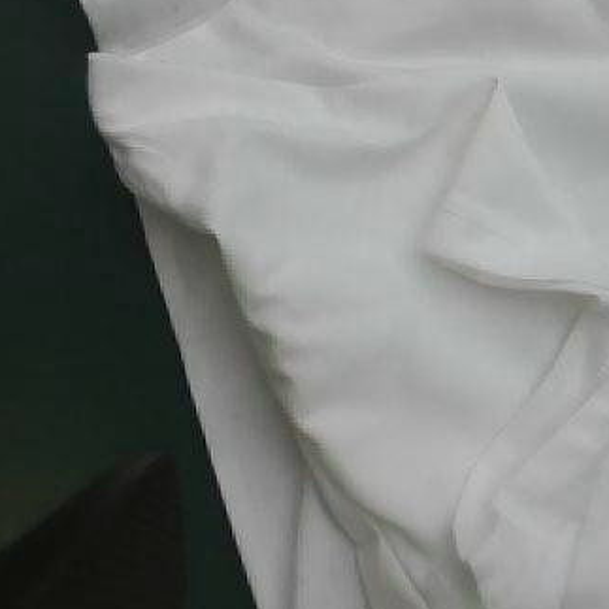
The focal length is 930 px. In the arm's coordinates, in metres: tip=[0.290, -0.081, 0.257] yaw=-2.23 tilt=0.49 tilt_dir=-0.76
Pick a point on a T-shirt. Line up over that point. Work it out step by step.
T-shirt: at (591, 176)
Spot straight below the gripper: (414, 443)
Error right in the image ≈ 0.060 m
Error up in the image ≈ 0.087 m
Image right, in the arm's axes = (cos(yaw), sin(yaw)) = (cos(-2.23), sin(-2.23)) = (-0.612, -0.790)
Image up, in the arm's axes = (-sin(yaw), cos(yaw)) = (0.790, -0.612)
Move = error right × image right + error up × image up = 0.060 × (-0.612, -0.790) + 0.087 × (0.790, -0.612) = (0.032, -0.101) m
New position = tip + move = (0.290, -0.081) + (0.032, -0.101) = (0.322, -0.182) m
Distance to move = √(0.032² + (-0.101)²) = 0.106 m
Already lined up (within 0.02 m)? 0.106 ≥ 0.02, so no
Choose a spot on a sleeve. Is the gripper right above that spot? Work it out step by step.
Sleeve: at (460, 347)
Spot straight below the gripper: (414, 443)
Error right in the image ≈ 0.016 m
Error up in the image ≈ 0.030 m
Image right, in the arm's axes = (cos(yaw), sin(yaw)) = (cos(-2.23), sin(-2.23)) = (-0.612, -0.790)
Image up, in the arm's axes = (-sin(yaw), cos(yaw)) = (0.790, -0.612)
Move = error right × image right + error up × image up = 0.016 × (-0.612, -0.790) + 0.030 × (0.790, -0.612) = (0.014, -0.031) m
New position = tip + move = (0.290, -0.081) + (0.014, -0.031) = (0.304, -0.112) m
Distance to move = √(0.014² + (-0.031)²) = 0.034 m
Lined up (within 0.02 m)? 0.034 ≥ 0.02, so no
